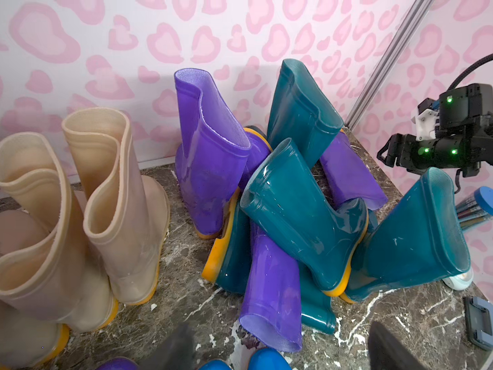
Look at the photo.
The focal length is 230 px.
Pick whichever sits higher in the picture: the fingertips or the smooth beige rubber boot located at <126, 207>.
the smooth beige rubber boot located at <126, 207>

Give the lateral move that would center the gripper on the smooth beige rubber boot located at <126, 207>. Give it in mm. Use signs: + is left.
+139

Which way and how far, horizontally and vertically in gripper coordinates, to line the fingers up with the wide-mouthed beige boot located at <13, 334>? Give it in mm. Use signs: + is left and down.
(+285, +139)

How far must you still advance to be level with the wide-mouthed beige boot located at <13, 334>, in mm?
97

